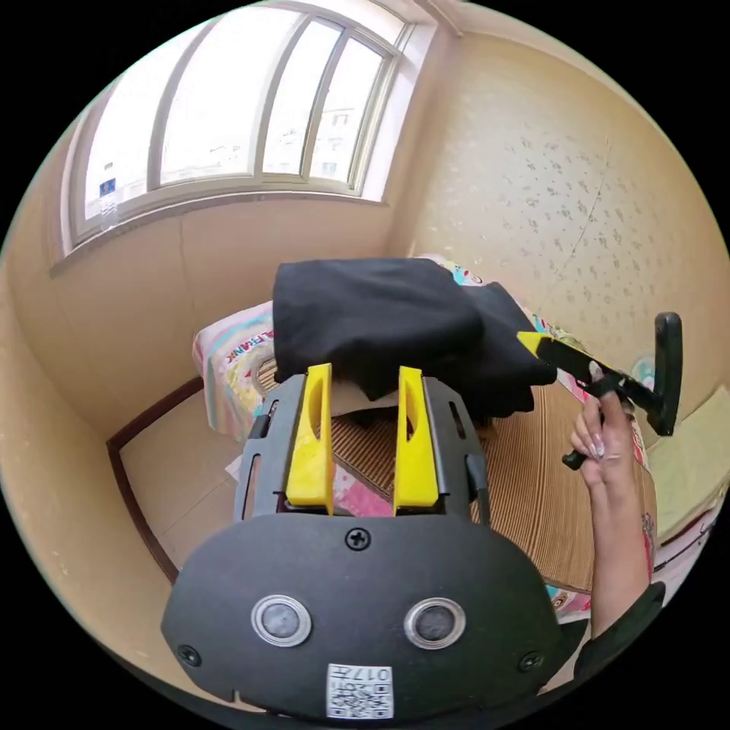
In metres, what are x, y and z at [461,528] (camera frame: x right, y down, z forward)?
(0.026, 0.044, 0.048)

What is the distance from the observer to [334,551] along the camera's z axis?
0.142 ft

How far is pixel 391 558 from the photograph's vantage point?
0.138ft

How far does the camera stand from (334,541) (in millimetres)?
45

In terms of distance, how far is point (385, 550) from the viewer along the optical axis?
0.044 metres

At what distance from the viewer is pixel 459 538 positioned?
45mm

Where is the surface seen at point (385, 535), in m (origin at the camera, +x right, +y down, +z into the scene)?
(0.005, 0.043, 0.047)

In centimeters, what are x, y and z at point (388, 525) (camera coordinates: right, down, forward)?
(0.5, 4.1, 4.9)

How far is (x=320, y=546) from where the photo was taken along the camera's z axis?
0.145ft

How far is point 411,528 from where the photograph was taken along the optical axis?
0.048 m

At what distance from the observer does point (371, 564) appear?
0.041 meters

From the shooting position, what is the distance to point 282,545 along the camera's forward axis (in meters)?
0.043
